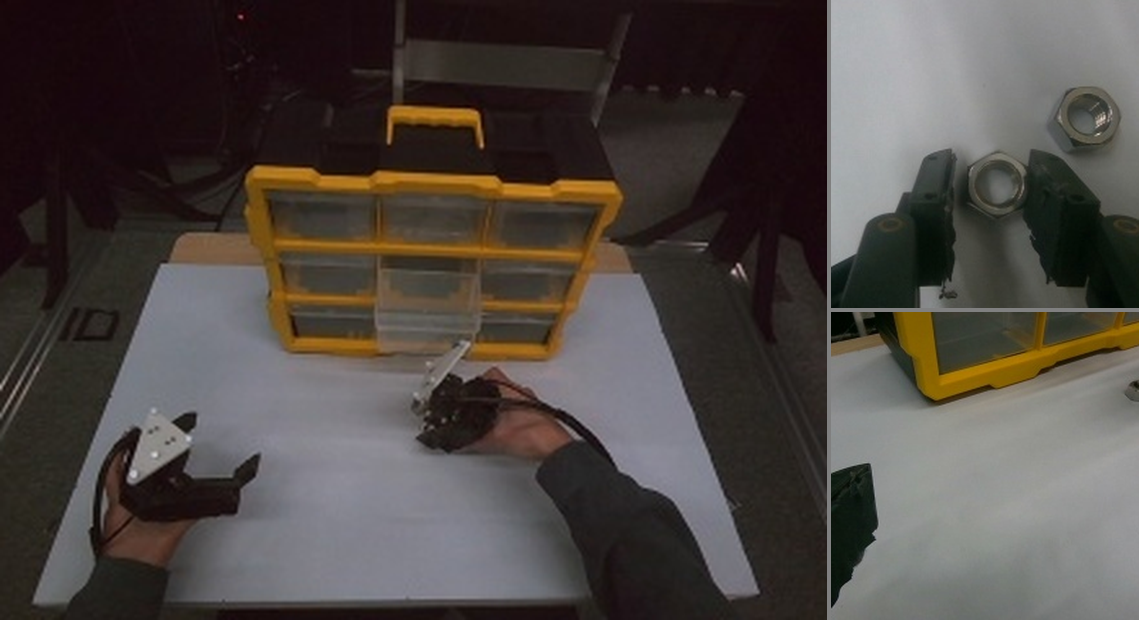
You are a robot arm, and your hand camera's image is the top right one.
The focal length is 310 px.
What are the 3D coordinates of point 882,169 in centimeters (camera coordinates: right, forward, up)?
(-3.8, 11.1, -0.6)

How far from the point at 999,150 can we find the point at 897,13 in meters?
0.070

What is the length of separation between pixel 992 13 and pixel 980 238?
8.9 cm

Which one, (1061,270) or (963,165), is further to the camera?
(963,165)

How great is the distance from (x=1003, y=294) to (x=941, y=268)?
0.044m

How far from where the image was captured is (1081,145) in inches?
4.22

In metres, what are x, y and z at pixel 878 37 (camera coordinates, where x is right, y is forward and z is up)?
(-0.043, 0.121, 0.047)

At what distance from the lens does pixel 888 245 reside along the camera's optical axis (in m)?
0.061

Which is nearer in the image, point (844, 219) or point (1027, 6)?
point (844, 219)

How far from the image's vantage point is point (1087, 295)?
75mm

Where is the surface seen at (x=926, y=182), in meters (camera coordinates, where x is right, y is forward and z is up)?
(-0.015, 0.077, -0.007)

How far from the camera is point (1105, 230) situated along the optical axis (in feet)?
0.225

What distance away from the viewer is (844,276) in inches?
2.49

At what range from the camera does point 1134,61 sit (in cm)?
12.6

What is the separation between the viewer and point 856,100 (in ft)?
0.379

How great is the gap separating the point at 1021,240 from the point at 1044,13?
9.0 centimetres

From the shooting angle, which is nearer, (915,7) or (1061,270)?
(1061,270)

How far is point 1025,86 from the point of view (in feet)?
0.398

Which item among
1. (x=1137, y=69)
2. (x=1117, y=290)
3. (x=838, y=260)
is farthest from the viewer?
(x=1137, y=69)

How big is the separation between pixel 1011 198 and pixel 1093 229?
30mm

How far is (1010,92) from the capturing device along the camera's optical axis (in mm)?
120

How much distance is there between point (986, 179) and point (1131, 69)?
0.072 m

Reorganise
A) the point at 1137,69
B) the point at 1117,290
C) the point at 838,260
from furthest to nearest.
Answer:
the point at 1137,69 → the point at 838,260 → the point at 1117,290
